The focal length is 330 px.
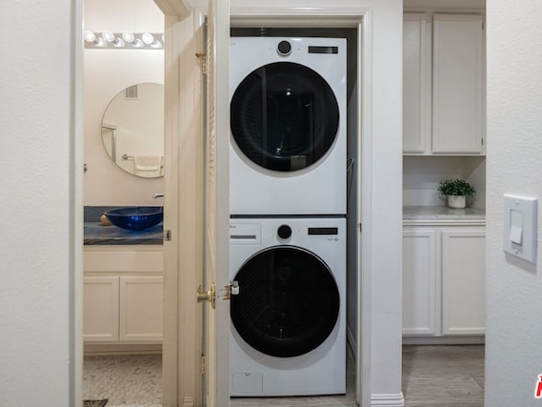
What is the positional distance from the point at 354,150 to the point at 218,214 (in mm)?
1363

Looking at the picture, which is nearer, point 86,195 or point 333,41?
point 333,41

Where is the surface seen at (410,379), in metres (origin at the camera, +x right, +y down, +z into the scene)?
(0.86, 1.09, 2.05)

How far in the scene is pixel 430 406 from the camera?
180 centimetres

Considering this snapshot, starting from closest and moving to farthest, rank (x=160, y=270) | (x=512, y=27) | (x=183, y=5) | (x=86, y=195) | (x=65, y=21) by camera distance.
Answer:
(x=512, y=27)
(x=65, y=21)
(x=183, y=5)
(x=160, y=270)
(x=86, y=195)

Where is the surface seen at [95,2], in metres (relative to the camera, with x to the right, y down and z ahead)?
(-1.26, -1.45, 2.42)

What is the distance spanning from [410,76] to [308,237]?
5.03 feet

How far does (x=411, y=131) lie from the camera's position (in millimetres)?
2513

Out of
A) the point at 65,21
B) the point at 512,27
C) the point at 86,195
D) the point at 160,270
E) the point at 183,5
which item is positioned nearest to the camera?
the point at 512,27

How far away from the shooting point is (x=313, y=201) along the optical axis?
1852 mm

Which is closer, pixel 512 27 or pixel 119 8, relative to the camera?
pixel 512 27

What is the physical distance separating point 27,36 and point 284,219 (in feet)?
4.55

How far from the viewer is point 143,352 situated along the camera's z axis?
2303 millimetres

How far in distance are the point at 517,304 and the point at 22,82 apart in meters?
0.99

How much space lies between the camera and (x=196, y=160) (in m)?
1.76

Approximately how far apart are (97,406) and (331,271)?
1.46m

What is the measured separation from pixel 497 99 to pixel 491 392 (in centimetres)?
58

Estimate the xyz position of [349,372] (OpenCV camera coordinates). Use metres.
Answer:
(0.51, 1.10, 2.16)

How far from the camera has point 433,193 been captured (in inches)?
111

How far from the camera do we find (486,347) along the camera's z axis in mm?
690

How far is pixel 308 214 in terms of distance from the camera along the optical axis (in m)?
1.86

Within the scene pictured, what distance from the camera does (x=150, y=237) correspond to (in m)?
2.17

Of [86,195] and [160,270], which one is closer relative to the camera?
[160,270]
